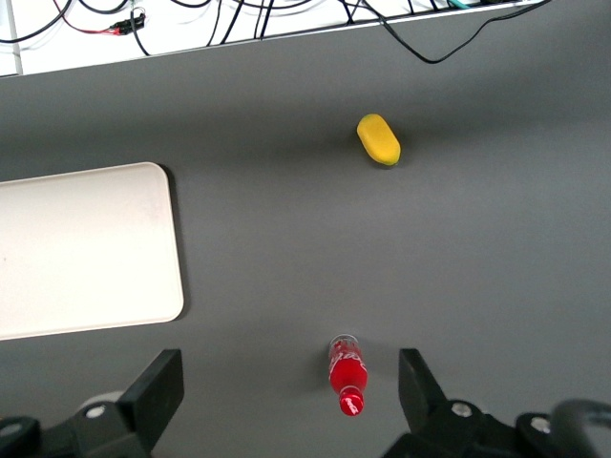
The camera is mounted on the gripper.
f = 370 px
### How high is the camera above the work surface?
Roughly 60.5cm

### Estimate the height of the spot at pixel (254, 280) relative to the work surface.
Roughly 0.0cm

